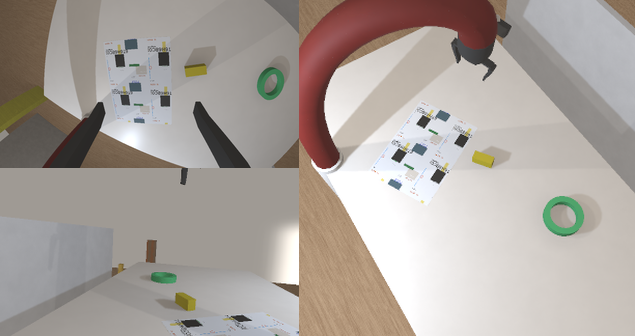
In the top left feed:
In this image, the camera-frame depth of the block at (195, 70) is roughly 37.7 centimetres.
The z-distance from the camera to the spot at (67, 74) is 50.1 centimetres.
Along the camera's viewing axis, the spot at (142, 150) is 56.3 centimetres out.
